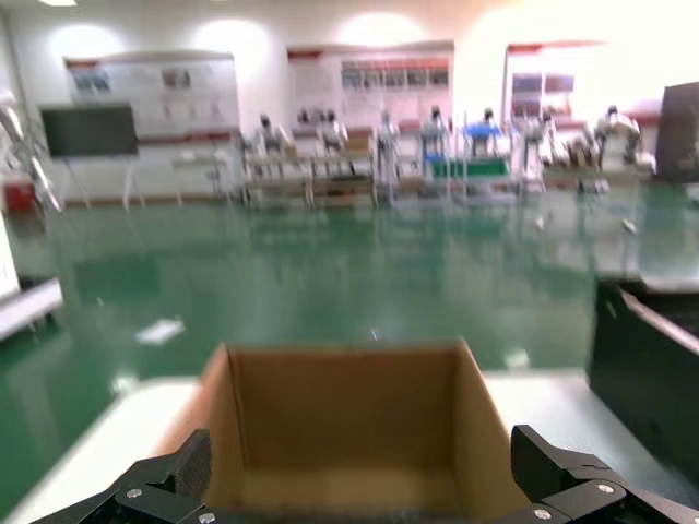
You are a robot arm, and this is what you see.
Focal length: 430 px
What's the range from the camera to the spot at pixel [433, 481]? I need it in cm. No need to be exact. approximately 46 cm
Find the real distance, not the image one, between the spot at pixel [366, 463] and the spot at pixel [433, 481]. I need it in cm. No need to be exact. approximately 7 cm
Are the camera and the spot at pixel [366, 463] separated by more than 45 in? no
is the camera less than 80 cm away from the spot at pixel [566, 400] yes
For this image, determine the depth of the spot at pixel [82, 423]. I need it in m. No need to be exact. approximately 1.77 m
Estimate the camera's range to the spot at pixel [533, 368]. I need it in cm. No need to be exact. approximately 203 cm
